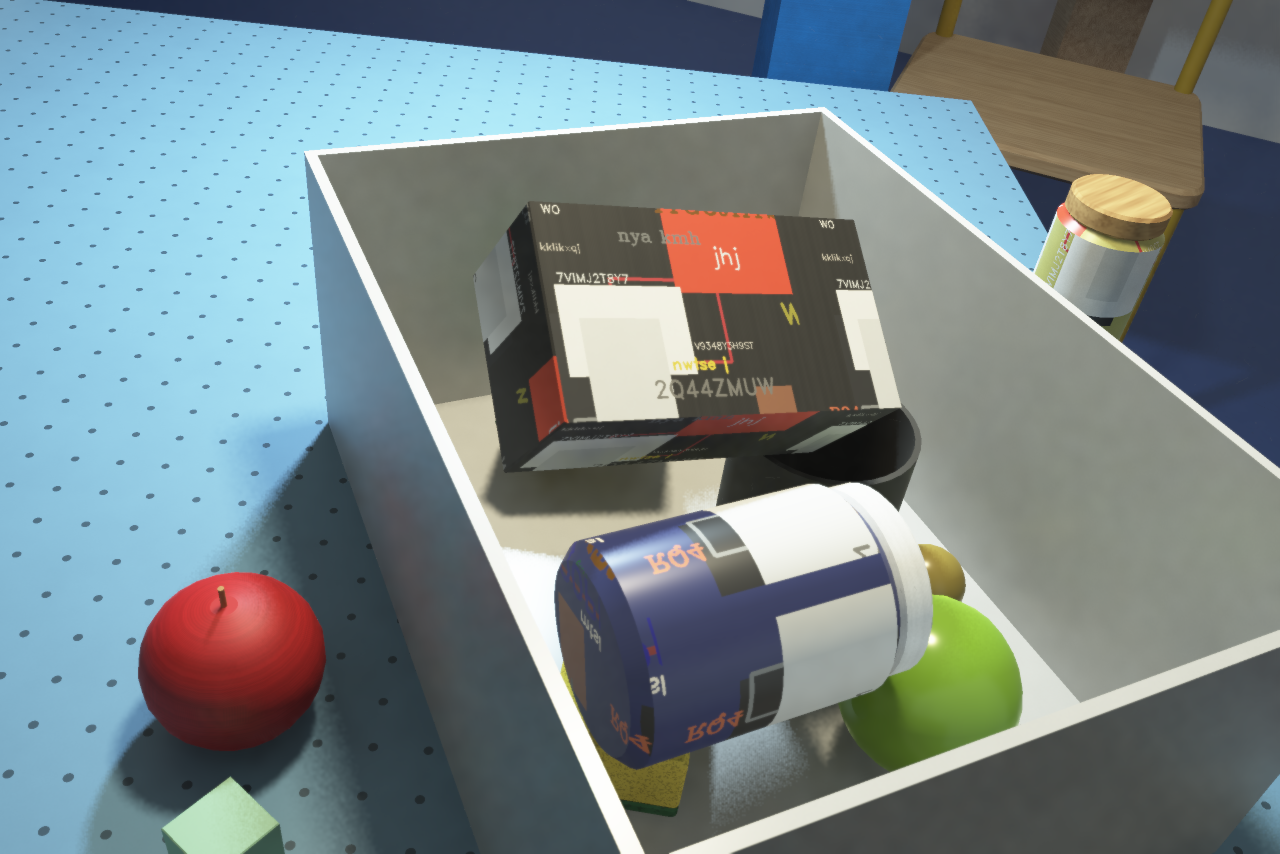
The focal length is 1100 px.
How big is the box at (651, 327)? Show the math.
Physical span ~ 16.7 cm
Endpoints: (483, 339), (877, 312)
Apparent span = sqrt((877 - 483)**2 + (339 - 312)**2) = 395 px
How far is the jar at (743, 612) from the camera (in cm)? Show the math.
Physical span ~ 8.0 cm
Endpoints: (709, 508), (780, 721)
Apparent span = sqrt((780 - 709)**2 + (721 - 508)**2) = 225 px
Distance = focal length * physical span / apparent span = 1100 * 8.0 / 225 = 39.1 cm
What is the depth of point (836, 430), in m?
0.48
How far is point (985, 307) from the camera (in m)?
0.55
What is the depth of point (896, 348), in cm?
61.9
